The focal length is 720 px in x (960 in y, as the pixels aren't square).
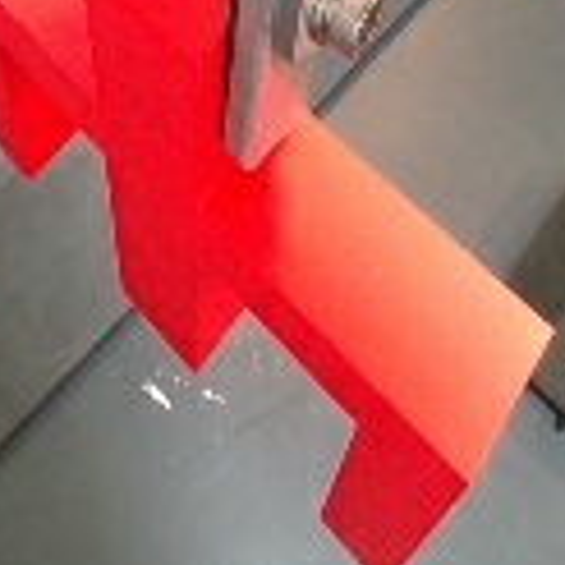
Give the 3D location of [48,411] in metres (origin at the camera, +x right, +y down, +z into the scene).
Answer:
(-0.130, 0.054, 0.389)

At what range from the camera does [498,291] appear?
157 millimetres

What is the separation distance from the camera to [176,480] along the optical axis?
0.387 m

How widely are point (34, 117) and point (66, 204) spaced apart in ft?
0.543

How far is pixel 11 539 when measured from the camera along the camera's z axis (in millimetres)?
359

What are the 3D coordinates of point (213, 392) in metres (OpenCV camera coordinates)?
(-0.040, 0.046, 0.410)

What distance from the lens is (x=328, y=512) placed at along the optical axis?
0.669ft

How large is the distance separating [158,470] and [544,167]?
300 mm

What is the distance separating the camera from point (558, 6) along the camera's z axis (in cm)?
58.1

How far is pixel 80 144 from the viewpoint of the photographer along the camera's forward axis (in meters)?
0.387

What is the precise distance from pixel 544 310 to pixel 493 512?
3.72 inches

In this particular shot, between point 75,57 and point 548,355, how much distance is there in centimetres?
34.9

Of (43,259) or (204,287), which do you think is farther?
(43,259)

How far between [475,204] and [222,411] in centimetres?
20.0

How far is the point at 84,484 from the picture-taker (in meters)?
0.377

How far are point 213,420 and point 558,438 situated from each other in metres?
0.189

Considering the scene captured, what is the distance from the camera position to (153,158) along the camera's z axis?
0.158 m

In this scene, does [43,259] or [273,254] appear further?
[43,259]

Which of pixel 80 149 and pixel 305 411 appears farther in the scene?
pixel 305 411

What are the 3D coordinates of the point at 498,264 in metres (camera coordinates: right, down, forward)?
(0.130, -0.010, 0.475)

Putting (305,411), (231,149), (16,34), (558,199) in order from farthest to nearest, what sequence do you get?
(558,199) > (305,411) > (16,34) > (231,149)

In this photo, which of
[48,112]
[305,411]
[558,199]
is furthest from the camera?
[558,199]

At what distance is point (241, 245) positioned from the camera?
15.4 cm
